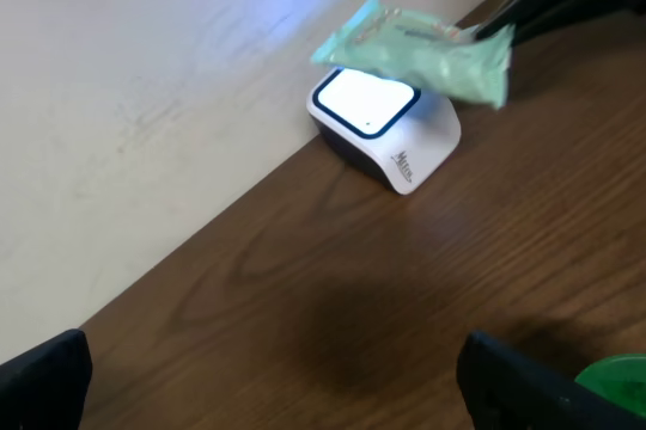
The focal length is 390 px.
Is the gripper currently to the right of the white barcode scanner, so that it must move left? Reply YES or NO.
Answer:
NO
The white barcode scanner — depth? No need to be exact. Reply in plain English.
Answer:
13 in from the camera.
